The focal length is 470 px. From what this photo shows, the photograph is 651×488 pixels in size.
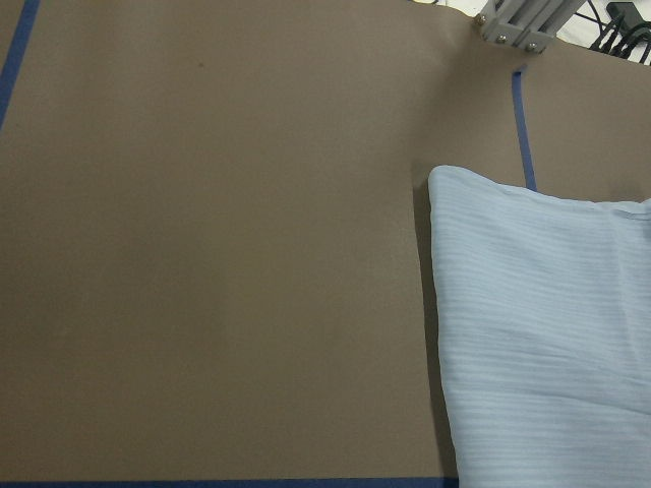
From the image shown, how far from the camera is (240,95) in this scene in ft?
1.152

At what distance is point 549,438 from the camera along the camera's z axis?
316 millimetres

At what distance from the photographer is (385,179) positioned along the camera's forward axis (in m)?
0.359

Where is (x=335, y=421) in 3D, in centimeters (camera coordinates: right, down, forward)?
(0.6, 10.6, 28.6)

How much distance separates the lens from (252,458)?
0.267 meters

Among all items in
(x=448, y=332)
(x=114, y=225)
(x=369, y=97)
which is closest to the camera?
(x=114, y=225)

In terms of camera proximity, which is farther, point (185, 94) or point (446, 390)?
point (185, 94)

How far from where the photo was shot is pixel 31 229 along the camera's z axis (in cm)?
27.8

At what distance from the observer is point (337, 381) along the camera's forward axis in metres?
0.295

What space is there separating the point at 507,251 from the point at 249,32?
0.266m

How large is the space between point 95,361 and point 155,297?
0.155 ft

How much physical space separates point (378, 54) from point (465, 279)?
0.204 metres

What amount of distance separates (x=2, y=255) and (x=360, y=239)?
220mm

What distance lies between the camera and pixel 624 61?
0.493 meters

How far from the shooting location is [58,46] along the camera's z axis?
1.066 feet

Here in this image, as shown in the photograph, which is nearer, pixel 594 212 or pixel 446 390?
pixel 446 390

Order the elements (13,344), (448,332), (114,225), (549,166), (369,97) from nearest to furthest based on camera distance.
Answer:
(13,344)
(114,225)
(448,332)
(369,97)
(549,166)

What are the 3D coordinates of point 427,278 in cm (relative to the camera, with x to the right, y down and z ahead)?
(7.3, 2.2, 34.0)

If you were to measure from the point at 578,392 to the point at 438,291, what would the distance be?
12.5 centimetres

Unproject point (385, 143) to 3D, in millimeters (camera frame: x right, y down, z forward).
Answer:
(46, -81, 371)

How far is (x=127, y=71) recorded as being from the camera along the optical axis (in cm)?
33.3

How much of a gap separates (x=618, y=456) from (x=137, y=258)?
34.8cm

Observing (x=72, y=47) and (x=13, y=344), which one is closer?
(x=13, y=344)
